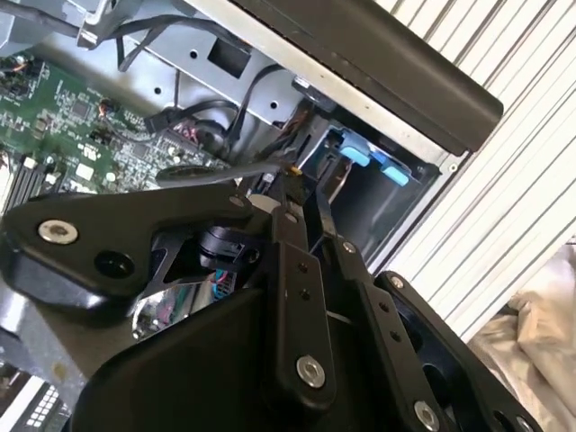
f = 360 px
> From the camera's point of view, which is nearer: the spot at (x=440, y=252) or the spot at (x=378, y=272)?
the spot at (x=378, y=272)
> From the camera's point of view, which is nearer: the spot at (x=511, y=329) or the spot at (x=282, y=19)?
the spot at (x=282, y=19)
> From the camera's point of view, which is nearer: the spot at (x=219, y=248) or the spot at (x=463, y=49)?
the spot at (x=219, y=248)
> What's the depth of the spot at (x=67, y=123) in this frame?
approximately 31.4cm
